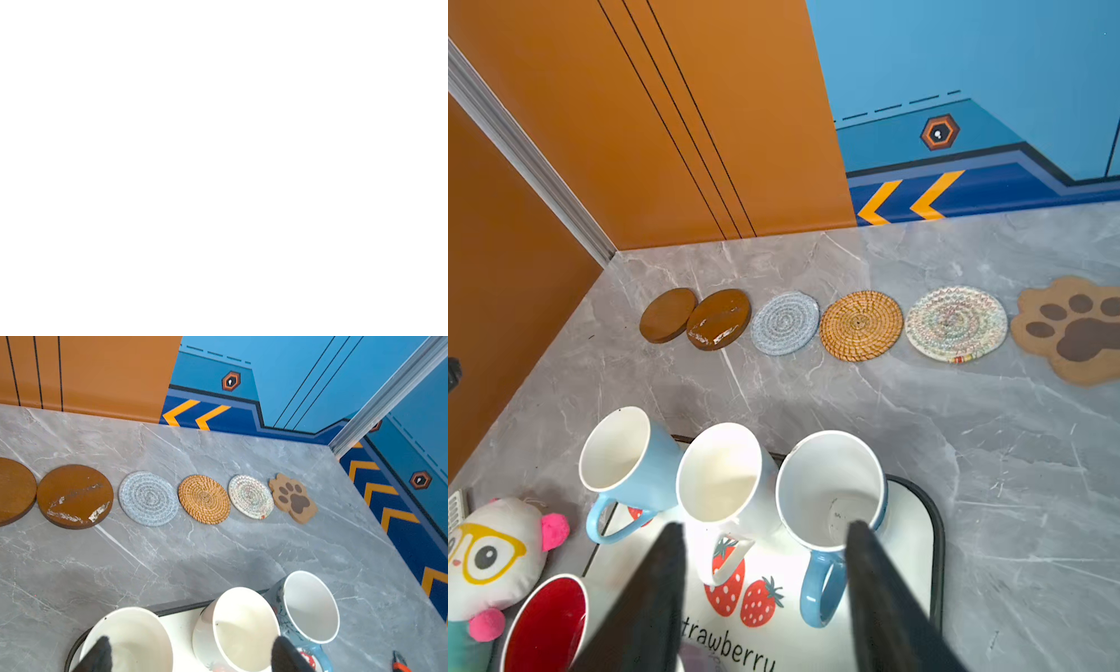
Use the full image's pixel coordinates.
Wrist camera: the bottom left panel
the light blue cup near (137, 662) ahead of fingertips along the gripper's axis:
13.1 cm.
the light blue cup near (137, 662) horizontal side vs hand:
Left.
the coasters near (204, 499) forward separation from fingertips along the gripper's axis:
38.4 cm.
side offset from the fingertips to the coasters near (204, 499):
Right 2.8 cm.
